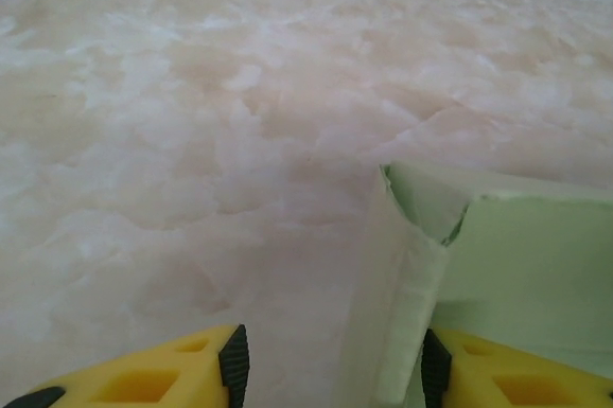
Sighting down the gripper, is the pale green paper box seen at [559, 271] within 3 cm of that line?
No.
distance camera the pale green paper box
Answer in a sentence.
The depth of the pale green paper box is 11.9 cm.
